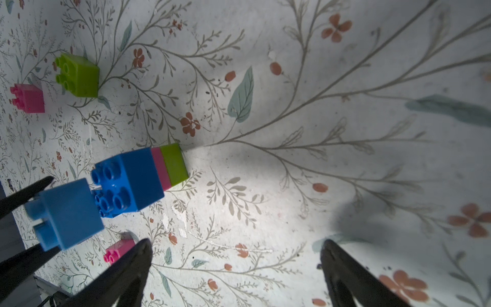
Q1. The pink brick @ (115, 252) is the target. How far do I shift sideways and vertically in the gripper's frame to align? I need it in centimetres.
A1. The alignment correction needed for the pink brick @ (115, 252) in the gripper frame is 14.8 cm to the left and 10.5 cm down.

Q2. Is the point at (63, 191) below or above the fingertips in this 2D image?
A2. In the 2D image, the point at (63, 191) is above the fingertips.

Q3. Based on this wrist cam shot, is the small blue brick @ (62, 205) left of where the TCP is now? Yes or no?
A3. yes

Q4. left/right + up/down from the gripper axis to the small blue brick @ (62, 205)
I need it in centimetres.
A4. Move the gripper 9.5 cm to the left and 2.2 cm up.

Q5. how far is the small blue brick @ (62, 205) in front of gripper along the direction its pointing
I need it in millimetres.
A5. 7 mm or so.

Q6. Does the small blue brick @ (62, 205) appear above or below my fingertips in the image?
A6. The small blue brick @ (62, 205) appears above the fingertips in the image.

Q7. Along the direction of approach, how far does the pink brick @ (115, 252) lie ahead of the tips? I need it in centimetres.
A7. 6.9 cm.

